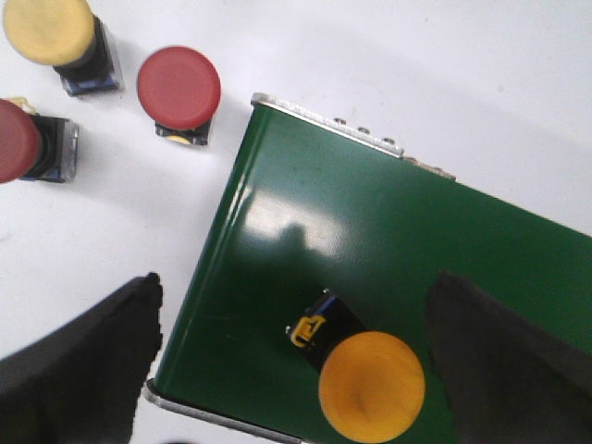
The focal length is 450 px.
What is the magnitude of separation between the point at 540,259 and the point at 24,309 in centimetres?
29.8

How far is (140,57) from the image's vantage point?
0.923 feet

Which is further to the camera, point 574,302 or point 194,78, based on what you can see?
point 574,302

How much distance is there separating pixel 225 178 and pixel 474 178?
171 mm

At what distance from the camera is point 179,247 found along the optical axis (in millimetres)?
286

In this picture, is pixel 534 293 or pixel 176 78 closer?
pixel 176 78

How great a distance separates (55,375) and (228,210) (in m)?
0.15

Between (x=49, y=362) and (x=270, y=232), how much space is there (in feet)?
0.51

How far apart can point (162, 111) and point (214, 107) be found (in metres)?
0.02

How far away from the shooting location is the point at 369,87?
0.30 m

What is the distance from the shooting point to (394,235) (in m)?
0.23

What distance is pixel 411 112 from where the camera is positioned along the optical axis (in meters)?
0.31

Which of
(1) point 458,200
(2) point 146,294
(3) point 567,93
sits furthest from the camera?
(3) point 567,93

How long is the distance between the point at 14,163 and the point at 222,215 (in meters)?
0.09

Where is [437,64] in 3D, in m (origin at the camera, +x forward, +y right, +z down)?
(0.310, 0.095, -0.093)

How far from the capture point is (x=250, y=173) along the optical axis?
22.4cm

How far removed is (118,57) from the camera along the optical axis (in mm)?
280

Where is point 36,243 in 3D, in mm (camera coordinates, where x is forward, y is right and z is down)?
(274, -156, 25)

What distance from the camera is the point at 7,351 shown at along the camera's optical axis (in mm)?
271

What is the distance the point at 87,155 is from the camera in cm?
27.8

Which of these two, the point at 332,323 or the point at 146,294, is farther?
the point at 332,323

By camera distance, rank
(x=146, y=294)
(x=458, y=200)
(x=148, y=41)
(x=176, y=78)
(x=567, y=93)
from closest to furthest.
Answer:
(x=146, y=294)
(x=176, y=78)
(x=458, y=200)
(x=148, y=41)
(x=567, y=93)

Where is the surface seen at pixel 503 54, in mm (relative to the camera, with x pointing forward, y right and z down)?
(317, 143, -102)
